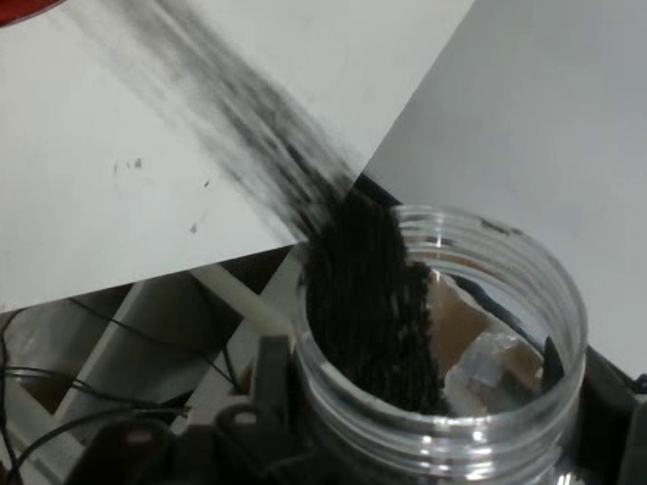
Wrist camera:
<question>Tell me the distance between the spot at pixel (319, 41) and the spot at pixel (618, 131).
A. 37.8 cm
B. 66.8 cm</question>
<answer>B</answer>
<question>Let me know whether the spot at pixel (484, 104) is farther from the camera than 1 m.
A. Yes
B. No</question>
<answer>A</answer>
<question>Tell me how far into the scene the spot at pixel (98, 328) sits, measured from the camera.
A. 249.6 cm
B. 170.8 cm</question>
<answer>B</answer>
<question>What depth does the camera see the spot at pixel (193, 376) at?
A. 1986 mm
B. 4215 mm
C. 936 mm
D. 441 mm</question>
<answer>A</answer>
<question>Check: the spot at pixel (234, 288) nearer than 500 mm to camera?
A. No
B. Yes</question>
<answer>A</answer>
